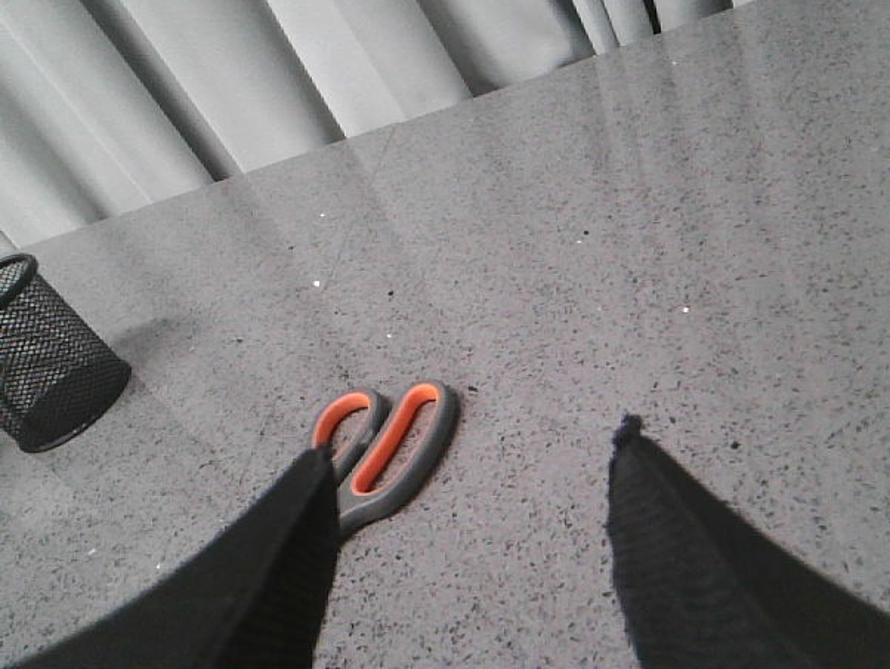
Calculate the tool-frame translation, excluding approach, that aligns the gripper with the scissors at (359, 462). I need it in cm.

Left by 5.2 centimetres; down by 11.3 centimetres.

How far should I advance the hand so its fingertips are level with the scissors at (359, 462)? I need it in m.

0.183 metres.

